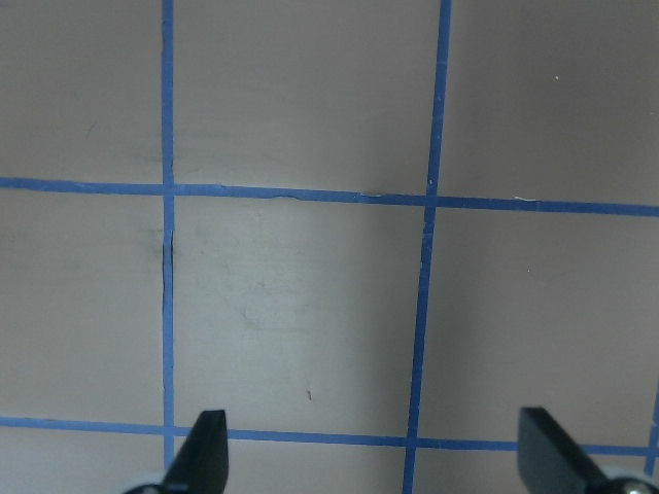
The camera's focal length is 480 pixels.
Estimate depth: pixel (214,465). 131 mm
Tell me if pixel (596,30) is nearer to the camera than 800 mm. Yep
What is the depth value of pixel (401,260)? 445 mm
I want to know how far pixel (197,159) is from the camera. 433 mm
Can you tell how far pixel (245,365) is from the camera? 462 mm
